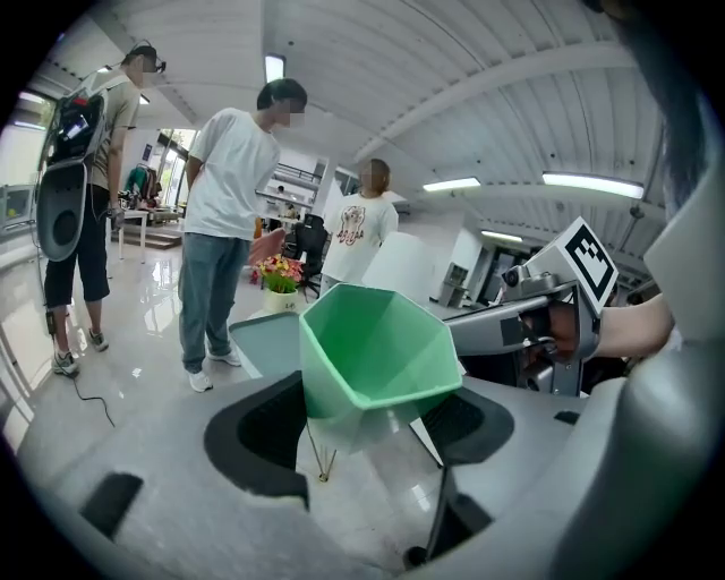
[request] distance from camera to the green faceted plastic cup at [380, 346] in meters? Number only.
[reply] 0.12
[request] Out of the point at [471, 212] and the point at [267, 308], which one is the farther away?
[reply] point at [471, 212]
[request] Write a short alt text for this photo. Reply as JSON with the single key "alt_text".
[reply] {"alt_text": "Fisheye view from a gripper in a bright indoor workspace, with people standing in the background."}
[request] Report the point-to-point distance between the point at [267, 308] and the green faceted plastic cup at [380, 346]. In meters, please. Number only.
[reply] 0.52
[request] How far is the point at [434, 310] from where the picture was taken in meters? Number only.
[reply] 4.01
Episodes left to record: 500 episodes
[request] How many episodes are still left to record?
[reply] There are 500 episodes left to record.
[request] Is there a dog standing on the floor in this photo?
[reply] No, there is no dog to be seen on the floor.
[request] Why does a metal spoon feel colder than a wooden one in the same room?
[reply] Metal conducts heat away from your hand faster than wood does, so it feels colder even at the same temperature.
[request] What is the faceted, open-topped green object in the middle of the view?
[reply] It is a green plastic cup or similar container.
